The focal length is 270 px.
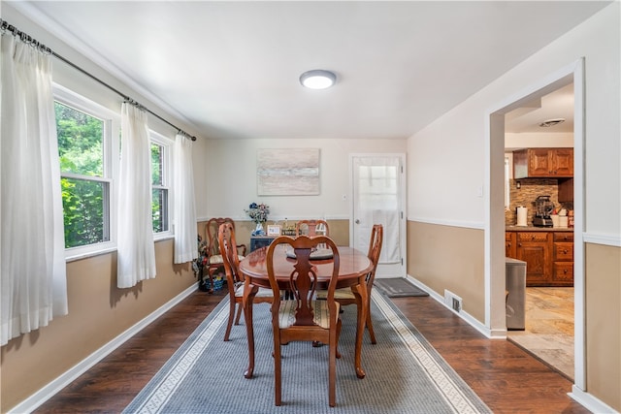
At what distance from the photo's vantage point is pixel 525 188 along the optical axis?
4.52 meters

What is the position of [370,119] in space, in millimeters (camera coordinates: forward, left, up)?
(3537, -773, 1130)

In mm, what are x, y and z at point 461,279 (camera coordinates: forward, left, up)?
(2941, -1624, -783)

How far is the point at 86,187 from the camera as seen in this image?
6.95ft

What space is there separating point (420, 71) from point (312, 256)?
1.76 meters

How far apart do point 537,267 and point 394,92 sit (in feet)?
11.4

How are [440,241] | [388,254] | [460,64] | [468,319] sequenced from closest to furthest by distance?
[460,64] < [468,319] < [440,241] < [388,254]

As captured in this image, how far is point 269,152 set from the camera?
4480 mm

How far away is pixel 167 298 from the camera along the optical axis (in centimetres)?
312

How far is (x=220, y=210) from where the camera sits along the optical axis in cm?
452

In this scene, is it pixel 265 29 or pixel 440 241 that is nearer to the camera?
pixel 265 29

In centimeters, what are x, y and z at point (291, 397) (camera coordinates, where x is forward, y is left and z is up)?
(168, 12, -117)

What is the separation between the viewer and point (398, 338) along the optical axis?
240cm

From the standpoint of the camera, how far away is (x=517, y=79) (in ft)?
7.11

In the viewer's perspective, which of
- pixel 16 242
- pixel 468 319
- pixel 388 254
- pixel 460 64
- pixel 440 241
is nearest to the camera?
pixel 16 242

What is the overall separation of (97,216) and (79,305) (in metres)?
0.69

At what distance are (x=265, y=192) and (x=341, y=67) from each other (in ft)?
8.78

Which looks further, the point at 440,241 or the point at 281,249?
the point at 440,241

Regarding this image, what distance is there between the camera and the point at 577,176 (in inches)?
66.3

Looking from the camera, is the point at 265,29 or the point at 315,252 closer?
the point at 265,29

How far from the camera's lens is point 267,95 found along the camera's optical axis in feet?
8.95

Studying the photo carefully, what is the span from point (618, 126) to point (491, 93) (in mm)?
1168

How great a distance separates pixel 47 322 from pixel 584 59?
3.52 meters
